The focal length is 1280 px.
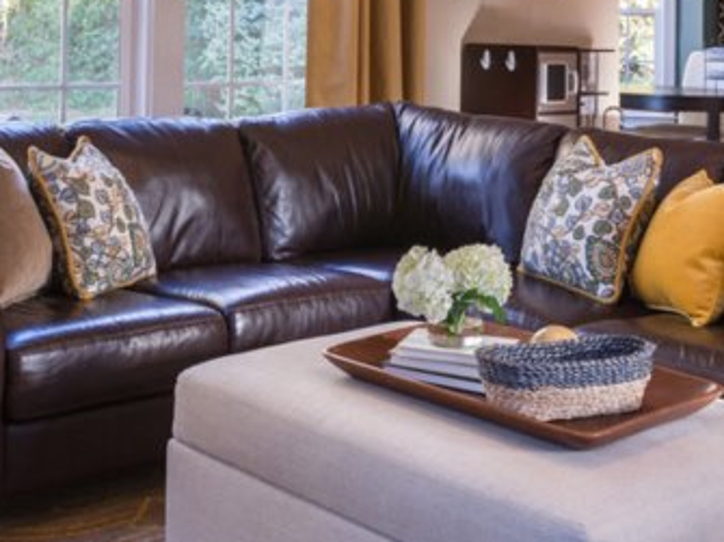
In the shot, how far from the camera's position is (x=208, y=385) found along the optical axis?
2365mm

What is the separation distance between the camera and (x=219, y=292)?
10.6 feet

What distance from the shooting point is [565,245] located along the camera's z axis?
3328 mm

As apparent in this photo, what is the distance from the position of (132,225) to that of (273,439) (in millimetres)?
1265

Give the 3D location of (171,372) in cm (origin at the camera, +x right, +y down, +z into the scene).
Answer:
(-44, 23, 299)

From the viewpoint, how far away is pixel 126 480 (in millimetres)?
3139

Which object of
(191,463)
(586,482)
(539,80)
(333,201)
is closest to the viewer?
(586,482)

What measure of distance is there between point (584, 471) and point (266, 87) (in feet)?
11.0

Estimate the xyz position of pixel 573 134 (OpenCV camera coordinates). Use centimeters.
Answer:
(62, -40, 375)

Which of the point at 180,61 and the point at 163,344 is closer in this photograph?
the point at 163,344

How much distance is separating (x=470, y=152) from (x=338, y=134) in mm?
432

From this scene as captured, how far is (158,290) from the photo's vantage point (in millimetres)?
3279

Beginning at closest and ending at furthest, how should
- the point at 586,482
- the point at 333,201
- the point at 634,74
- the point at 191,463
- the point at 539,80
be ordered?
1. the point at 586,482
2. the point at 191,463
3. the point at 333,201
4. the point at 539,80
5. the point at 634,74

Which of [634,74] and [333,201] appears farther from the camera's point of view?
[634,74]

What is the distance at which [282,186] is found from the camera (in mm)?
3867

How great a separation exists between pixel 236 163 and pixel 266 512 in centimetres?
180

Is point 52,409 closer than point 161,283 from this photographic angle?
Yes

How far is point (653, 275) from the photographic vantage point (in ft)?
10.3

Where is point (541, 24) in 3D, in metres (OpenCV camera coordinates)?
(0.82, -1.13, 5.79)

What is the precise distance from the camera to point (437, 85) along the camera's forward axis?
17.7 feet

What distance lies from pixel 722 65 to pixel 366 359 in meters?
5.17

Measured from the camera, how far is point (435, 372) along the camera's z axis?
87.2 inches

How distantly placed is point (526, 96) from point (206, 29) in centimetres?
160
